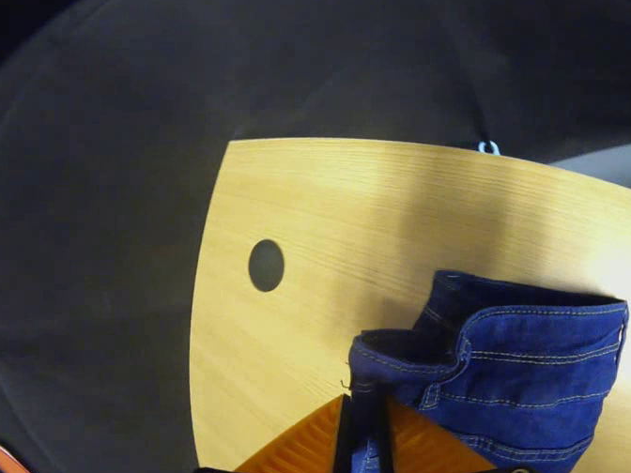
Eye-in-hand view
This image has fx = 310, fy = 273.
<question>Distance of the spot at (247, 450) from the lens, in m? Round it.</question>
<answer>~0.31 meters</answer>
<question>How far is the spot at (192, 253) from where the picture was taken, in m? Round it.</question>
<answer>~0.36 meters</answer>
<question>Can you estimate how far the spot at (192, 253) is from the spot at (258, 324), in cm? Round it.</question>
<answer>~14 centimeters</answer>
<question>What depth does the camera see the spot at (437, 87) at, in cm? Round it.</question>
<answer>~46 centimeters</answer>
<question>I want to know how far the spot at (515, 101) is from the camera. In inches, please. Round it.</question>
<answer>~19 inches</answer>
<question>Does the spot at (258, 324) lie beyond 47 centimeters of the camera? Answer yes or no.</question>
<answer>No</answer>
